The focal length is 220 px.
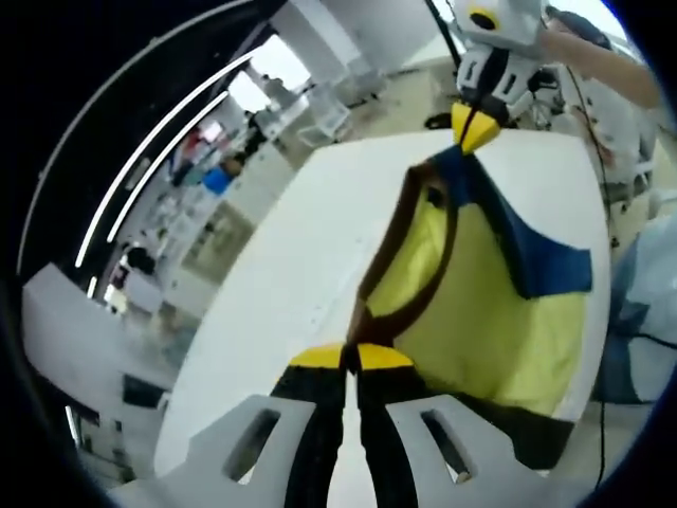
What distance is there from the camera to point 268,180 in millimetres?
2194

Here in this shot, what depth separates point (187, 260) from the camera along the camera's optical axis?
2.083 metres

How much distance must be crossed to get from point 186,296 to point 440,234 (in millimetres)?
2334

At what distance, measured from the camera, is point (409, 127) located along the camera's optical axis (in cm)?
223.1

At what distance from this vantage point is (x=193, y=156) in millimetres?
4971

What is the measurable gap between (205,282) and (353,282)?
203.8cm

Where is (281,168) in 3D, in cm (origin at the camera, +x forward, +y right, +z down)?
(228.3, -71.8, -86.9)

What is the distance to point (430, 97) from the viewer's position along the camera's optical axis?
2447 mm

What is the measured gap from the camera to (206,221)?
189.7 cm

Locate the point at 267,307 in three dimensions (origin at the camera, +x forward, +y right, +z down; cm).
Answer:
(62.9, -24.1, 17.8)

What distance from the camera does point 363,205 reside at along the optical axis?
0.648 meters

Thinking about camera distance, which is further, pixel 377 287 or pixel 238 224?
pixel 238 224

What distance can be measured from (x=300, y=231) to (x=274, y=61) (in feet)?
19.323

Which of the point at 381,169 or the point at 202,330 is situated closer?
the point at 381,169

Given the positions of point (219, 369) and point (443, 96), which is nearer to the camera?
point (219, 369)

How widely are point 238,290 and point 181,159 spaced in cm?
648.1

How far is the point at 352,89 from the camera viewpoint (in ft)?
9.085
